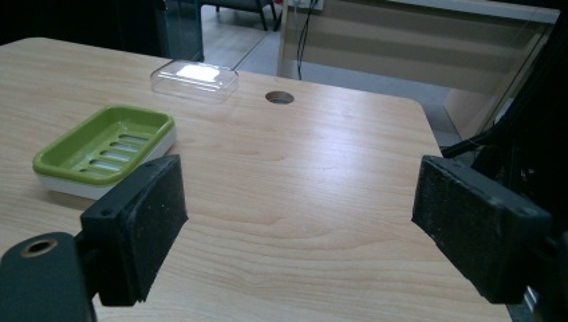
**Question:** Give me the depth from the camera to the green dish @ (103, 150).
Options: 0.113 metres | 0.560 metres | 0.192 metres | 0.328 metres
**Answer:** 0.328 metres

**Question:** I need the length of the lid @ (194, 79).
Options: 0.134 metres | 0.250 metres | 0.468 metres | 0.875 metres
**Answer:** 0.134 metres

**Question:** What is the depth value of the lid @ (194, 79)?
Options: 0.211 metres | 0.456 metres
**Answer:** 0.456 metres

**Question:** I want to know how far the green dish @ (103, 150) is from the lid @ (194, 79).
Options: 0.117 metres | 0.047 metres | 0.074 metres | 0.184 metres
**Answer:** 0.184 metres

